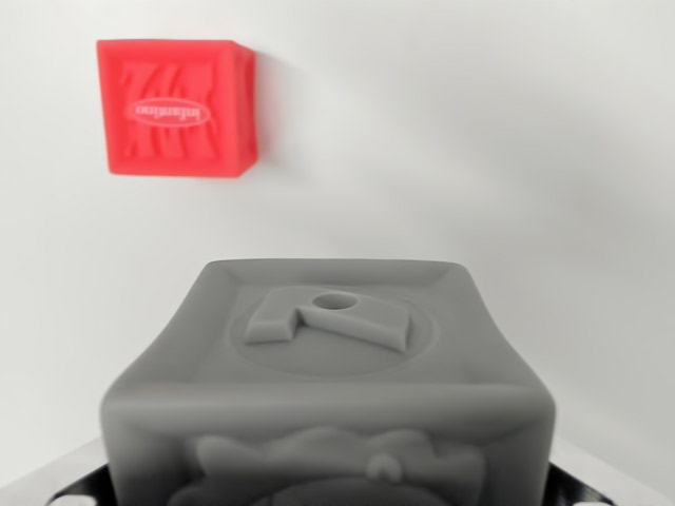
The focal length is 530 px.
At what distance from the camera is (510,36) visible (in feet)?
0.837

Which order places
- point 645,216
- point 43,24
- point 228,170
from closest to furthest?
point 228,170 → point 43,24 → point 645,216

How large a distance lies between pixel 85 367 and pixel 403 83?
0.767ft

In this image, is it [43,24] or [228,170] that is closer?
[228,170]

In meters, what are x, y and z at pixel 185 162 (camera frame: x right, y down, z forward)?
(-0.067, -0.038, 0.222)

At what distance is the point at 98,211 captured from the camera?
28.0 cm

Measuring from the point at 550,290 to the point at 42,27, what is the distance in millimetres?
287

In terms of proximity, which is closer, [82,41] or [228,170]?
[228,170]

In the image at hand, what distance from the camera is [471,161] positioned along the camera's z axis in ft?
0.891

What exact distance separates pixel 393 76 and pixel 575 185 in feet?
0.354

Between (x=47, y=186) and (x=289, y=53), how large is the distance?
141mm

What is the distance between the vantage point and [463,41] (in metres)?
0.256

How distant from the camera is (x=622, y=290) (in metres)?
0.291

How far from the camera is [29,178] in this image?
0.275 metres

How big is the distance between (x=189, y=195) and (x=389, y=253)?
10.9 centimetres

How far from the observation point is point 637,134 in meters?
0.268

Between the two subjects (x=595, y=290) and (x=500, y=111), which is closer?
(x=500, y=111)

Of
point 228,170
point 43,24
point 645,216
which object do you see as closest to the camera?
point 228,170

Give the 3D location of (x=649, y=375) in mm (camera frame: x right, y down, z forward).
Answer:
(173, 69, 306)

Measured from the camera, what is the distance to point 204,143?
0.219 m

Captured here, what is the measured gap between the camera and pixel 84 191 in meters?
0.277

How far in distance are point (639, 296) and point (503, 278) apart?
0.246ft

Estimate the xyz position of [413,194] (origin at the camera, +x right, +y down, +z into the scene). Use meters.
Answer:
(0.035, -0.031, 0.276)
